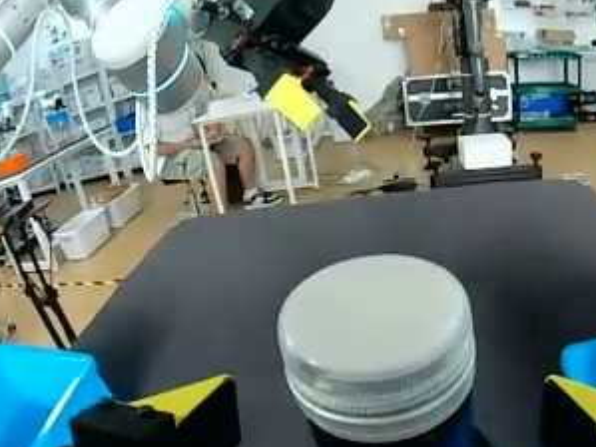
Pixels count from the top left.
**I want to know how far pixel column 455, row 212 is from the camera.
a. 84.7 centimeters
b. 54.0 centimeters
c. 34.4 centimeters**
b. 54.0 centimeters

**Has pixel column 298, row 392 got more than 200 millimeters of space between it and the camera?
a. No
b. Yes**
a. No

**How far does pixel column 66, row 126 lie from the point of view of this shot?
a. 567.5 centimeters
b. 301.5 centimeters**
b. 301.5 centimeters

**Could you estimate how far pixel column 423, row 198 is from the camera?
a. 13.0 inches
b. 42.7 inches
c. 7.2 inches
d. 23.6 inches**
d. 23.6 inches

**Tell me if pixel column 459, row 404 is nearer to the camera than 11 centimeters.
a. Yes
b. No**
a. Yes

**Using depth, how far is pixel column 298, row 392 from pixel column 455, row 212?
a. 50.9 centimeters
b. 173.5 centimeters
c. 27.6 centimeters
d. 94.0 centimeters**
a. 50.9 centimeters

